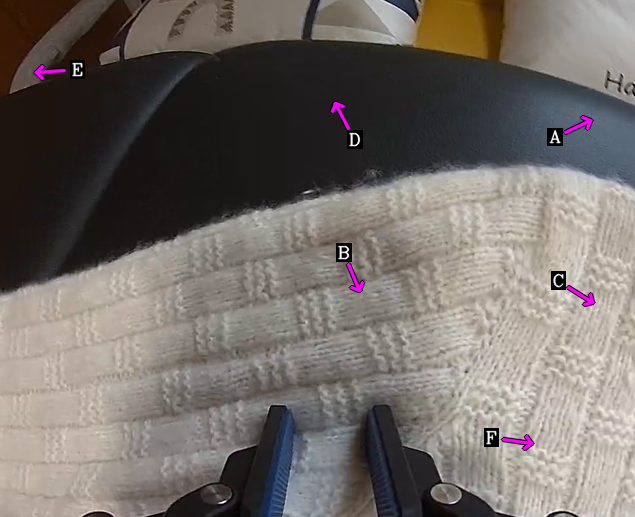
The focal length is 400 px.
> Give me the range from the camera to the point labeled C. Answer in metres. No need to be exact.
0.11 meters
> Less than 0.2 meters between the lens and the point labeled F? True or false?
true
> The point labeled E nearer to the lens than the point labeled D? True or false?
false
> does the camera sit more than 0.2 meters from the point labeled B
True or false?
false
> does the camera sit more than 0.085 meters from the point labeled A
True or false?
true
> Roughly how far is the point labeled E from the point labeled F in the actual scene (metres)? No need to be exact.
0.74 meters
